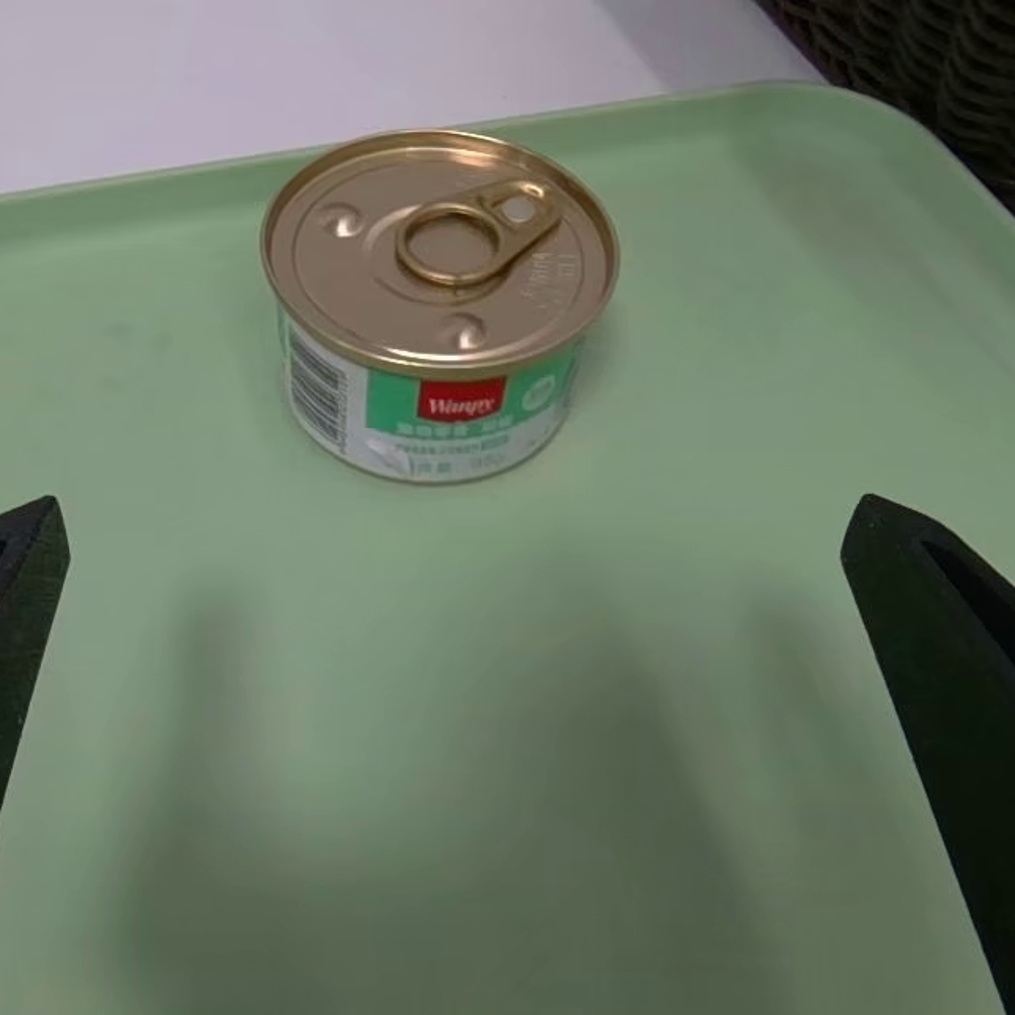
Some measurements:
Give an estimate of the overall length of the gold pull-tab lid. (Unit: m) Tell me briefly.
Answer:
0.034 m.
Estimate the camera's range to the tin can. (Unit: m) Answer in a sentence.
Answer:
The tin can sits about 0.194 m away.
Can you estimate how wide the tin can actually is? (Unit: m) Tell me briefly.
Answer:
0.063 m or so.
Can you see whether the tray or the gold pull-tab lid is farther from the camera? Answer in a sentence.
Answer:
The gold pull-tab lid is further away.
